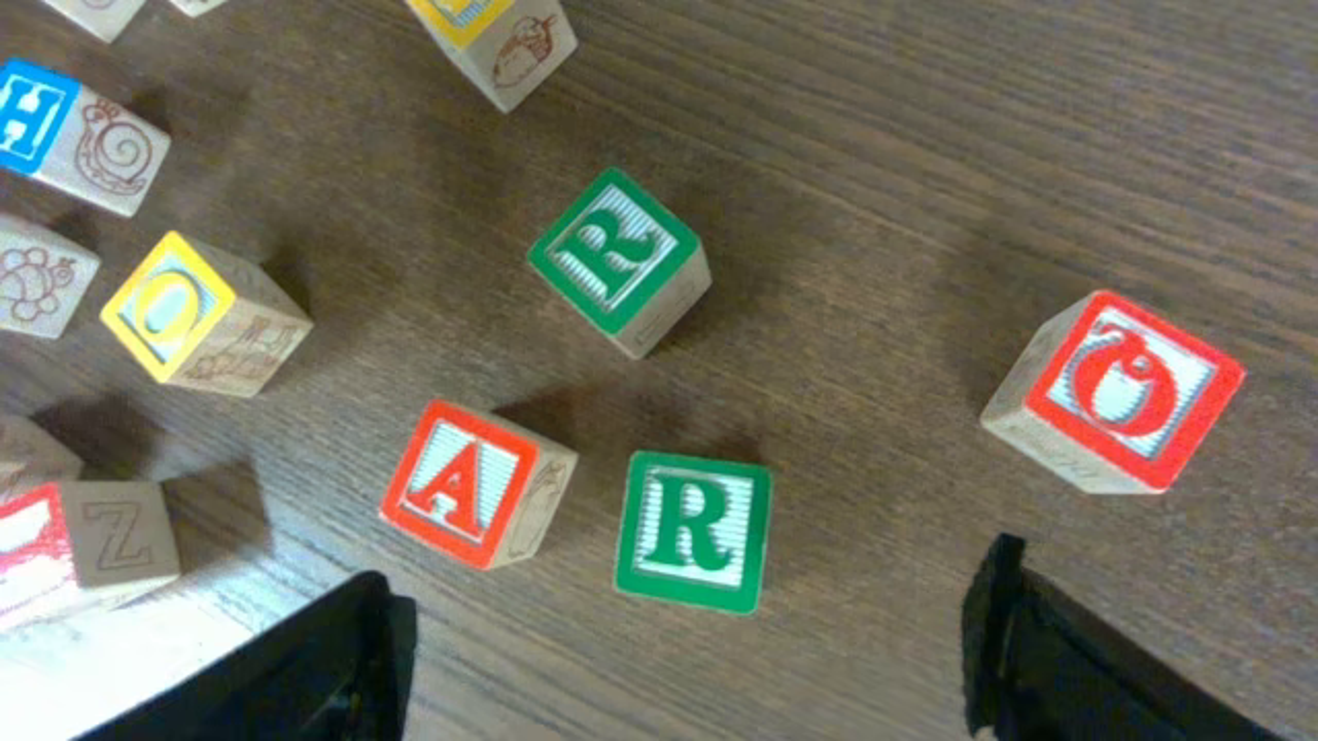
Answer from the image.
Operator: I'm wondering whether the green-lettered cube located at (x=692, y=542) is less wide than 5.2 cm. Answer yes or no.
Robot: yes
